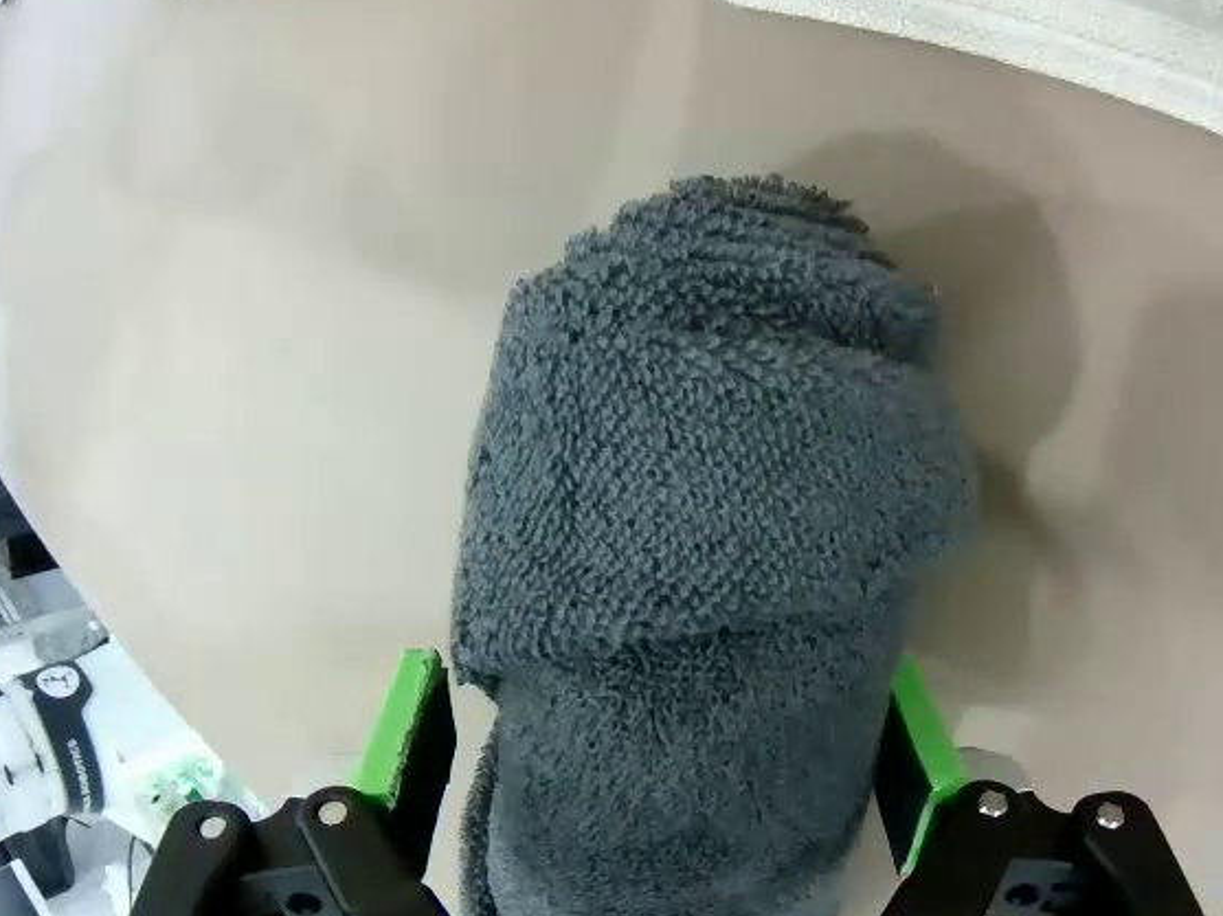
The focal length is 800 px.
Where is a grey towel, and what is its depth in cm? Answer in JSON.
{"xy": [719, 471], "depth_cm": 9.2}
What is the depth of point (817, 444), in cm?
9.4
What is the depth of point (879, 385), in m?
0.10
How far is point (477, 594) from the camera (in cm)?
10.0
